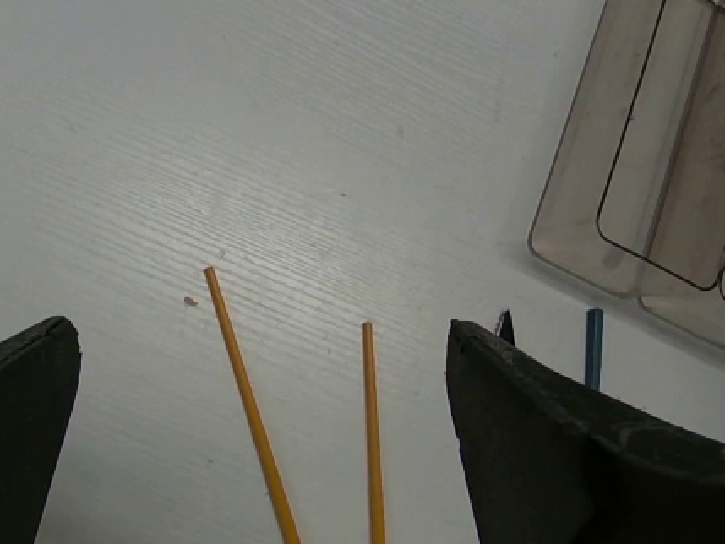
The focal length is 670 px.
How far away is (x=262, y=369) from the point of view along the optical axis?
0.339 metres

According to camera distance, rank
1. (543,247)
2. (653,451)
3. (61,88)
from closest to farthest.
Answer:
1. (653,451)
2. (61,88)
3. (543,247)

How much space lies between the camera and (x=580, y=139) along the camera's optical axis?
42.1cm

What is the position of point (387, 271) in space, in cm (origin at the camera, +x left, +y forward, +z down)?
(-1.3, 36.9, -0.1)

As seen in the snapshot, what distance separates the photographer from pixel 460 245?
38.5 cm

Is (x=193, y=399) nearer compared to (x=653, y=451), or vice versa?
(x=653, y=451)

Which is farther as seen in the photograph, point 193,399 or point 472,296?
point 472,296

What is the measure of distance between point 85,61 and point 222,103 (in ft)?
0.243

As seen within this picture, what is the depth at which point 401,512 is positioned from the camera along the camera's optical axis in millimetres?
353

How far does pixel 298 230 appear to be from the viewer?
0.355m

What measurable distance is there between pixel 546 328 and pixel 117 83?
0.901 ft

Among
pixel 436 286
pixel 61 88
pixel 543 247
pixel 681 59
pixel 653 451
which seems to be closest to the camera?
pixel 653 451

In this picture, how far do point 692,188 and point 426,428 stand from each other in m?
0.236

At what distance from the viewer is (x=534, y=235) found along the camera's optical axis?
1.316ft

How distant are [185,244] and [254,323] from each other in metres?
0.054

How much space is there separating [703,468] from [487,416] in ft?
0.172

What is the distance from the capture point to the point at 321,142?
1.199ft

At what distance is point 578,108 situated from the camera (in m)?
0.424

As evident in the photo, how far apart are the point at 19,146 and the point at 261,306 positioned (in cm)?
14.7

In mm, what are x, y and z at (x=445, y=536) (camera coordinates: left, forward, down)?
(-43, 360, 140)

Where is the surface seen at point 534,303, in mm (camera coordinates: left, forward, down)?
(-98, 396, 18)

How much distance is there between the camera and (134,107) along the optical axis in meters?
0.334

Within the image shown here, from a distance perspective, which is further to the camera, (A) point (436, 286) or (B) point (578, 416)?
(A) point (436, 286)
